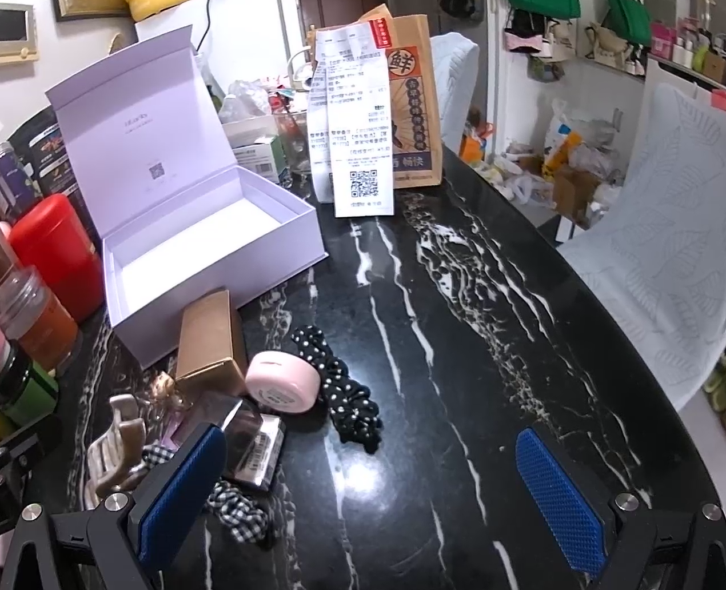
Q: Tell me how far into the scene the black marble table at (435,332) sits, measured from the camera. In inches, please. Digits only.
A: 11.1
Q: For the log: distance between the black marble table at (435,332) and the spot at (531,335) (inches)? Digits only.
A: 3.2
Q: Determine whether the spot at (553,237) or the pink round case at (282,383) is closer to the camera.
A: pink round case at (282,383)
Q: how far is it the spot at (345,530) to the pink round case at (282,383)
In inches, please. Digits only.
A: 3.9
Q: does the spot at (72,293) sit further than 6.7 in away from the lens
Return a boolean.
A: True
